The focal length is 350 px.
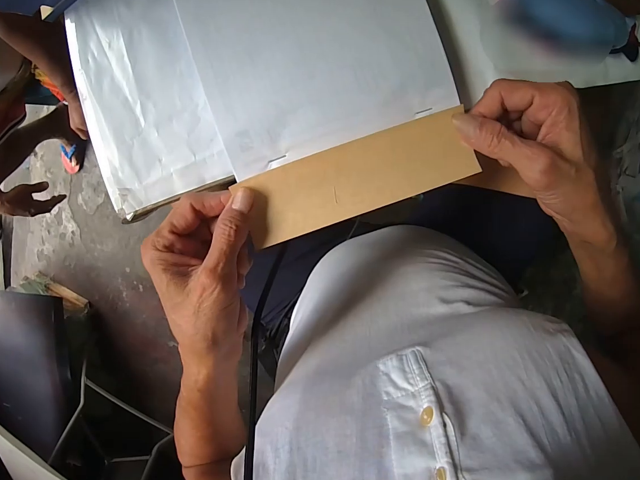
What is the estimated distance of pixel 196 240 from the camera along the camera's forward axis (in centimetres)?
23.3

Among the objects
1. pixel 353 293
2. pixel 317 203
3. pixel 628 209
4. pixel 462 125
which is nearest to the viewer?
pixel 462 125

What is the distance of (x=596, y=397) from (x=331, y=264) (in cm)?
31.9

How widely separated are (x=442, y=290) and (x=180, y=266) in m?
0.23

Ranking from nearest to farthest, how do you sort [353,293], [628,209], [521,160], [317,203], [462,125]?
[521,160]
[462,125]
[317,203]
[353,293]
[628,209]

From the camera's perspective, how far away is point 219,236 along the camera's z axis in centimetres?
20.8

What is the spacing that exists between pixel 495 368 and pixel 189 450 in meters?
0.31

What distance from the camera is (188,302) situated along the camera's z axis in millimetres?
204

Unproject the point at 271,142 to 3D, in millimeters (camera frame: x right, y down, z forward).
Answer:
(-32, -62, 214)

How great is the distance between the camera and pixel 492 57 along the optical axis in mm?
201

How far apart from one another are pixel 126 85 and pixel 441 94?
22.4 cm

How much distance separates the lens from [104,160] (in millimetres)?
229

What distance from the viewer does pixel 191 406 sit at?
0.868 ft

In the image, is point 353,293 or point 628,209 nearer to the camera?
point 353,293

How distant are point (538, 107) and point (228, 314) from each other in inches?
9.26

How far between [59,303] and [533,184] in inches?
54.81

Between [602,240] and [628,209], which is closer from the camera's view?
[602,240]

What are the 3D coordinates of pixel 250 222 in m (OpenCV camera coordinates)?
(-0.045, -0.011, 0.220)

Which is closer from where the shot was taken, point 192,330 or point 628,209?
point 192,330

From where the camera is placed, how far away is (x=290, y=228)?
22.9 cm

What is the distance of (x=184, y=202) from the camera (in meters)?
0.21

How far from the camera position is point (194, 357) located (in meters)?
0.22

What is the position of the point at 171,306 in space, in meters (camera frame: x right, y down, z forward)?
(-0.097, 0.045, 0.209)
